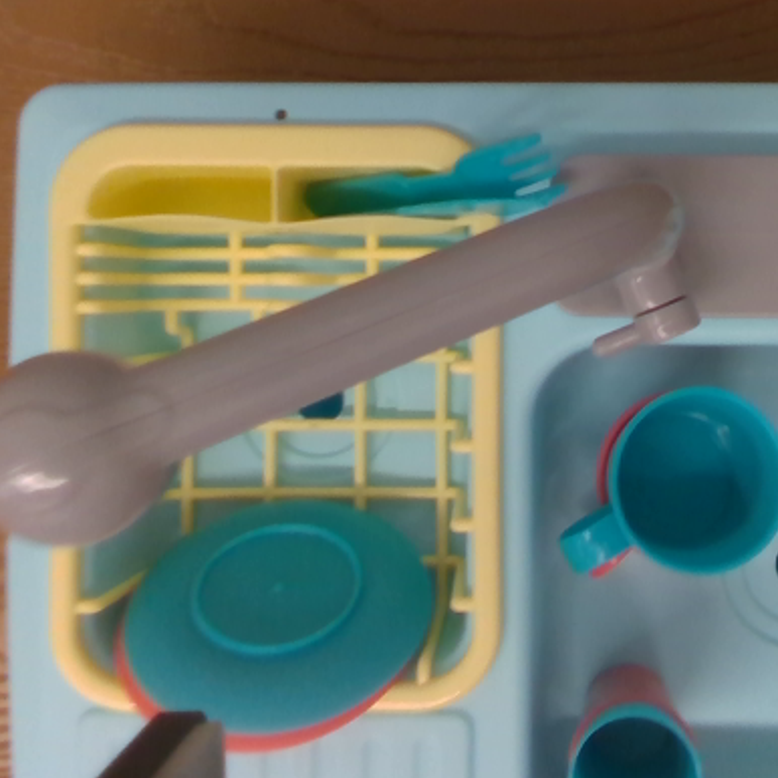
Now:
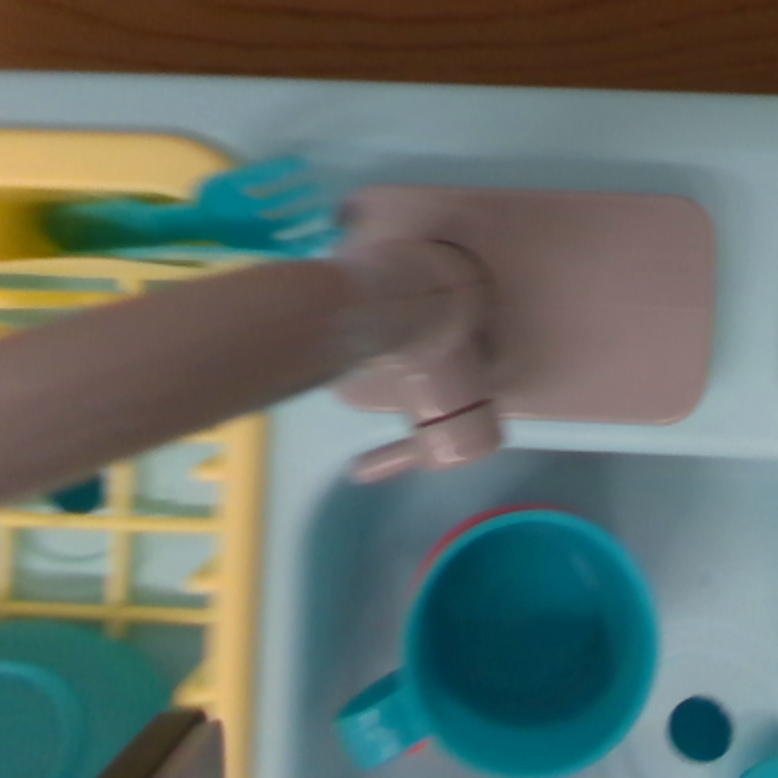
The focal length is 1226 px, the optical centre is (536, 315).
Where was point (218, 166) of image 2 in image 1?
[462, 147]
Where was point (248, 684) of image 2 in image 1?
[497, 518]
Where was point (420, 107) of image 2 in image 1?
[608, 99]
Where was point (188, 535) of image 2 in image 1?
[407, 433]
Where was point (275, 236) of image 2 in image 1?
[517, 193]
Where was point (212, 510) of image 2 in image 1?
[425, 414]
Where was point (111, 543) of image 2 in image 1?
[355, 440]
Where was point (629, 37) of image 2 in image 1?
[718, 43]
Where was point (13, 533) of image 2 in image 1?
[276, 437]
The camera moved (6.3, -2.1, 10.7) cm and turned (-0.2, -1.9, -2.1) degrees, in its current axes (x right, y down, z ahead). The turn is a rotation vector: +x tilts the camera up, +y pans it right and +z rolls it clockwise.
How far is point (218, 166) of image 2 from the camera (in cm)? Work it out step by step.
Match in image 1: (462, 147)
Lens distortion: small
Without the rotation = (462, 147) rotated by (0.2, 1.9, 2.1) degrees = (509, 141)
Parallax in x = 509 - 218 = 291 px
Pixels from centre = 509 - 536 = -27 px
Depth = (focal length × move right - pixels from centre × move ahead) / parallax = (1226 × 6.3 - (-27) × 10.7) / 291 = (7723.8 - (-288.9)) / 291 = 8012.7 / 291 = 27.5 cm
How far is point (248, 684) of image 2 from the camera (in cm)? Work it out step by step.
Match in image 1: (497, 518)
Lens distortion: small
Without the rotation = (497, 518) rotated by (0.2, 1.9, 2.1) degrees = (530, 513)
Parallax in x = 530 - 248 = 282 px
Pixels from centre = 530 - 536 = -6 px
Depth = (focal length × move right - pixels from centre × move ahead) / parallax = (1226 × 6.3 - (-6) × 10.7) / 282 = (7723.8 - (-64.2)) / 282 = 7788 / 282 = 27.6 cm
